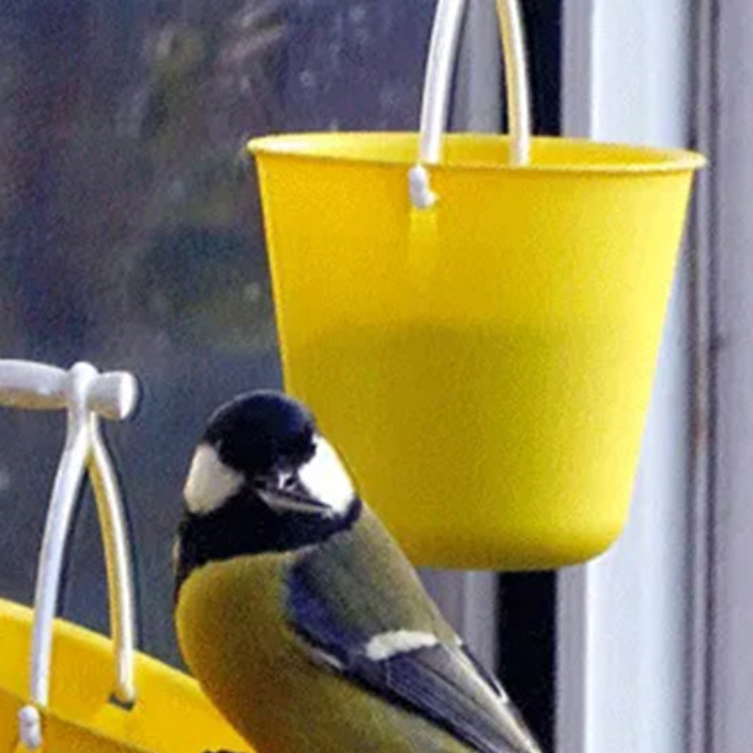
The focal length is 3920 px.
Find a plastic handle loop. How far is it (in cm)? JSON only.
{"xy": [58, 520], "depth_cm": 63.5}
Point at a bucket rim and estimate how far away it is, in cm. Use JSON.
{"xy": [535, 169], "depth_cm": 64.1}
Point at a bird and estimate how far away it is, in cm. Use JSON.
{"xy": [353, 654], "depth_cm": 67.1}
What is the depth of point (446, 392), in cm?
65.6
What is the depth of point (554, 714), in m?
0.845
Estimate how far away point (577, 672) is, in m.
0.834
